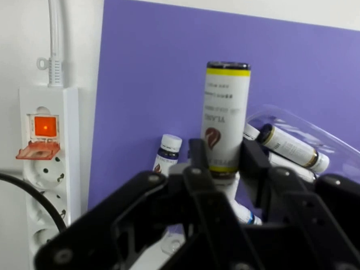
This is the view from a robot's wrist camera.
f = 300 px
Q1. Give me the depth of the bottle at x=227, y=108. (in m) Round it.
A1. About 0.15 metres from the camera.

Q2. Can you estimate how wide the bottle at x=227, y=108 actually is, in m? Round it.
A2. The bottle at x=227, y=108: about 0.02 metres.

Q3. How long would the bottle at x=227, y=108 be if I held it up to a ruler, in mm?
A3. It measures roughly 63 millimetres.

